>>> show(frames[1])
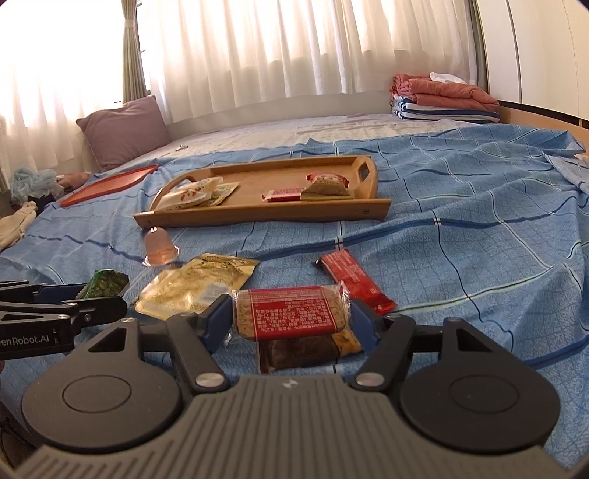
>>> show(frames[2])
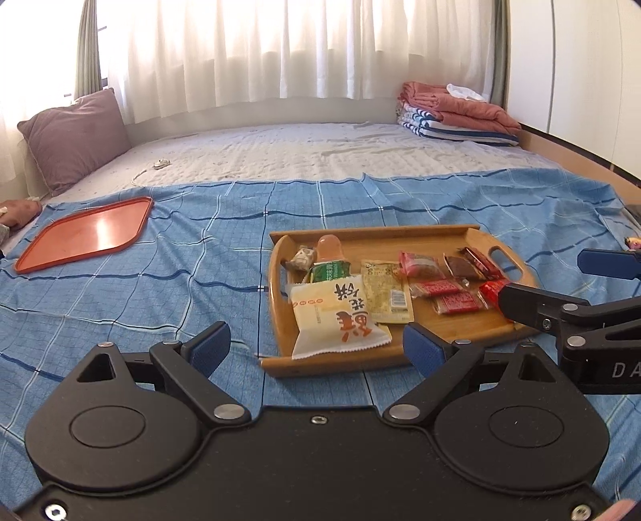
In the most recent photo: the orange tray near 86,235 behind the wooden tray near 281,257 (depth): 0.4 feet
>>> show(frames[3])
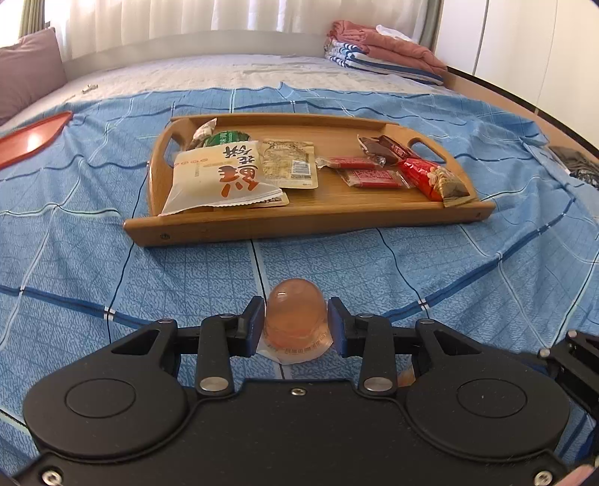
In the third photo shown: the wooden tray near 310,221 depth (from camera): 0.7 feet
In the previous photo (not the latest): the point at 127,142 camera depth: 4.2 feet
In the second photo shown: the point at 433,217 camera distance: 1.8 feet
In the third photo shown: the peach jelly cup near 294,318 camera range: 0.5 feet
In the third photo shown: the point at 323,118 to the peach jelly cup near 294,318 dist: 1.2 feet
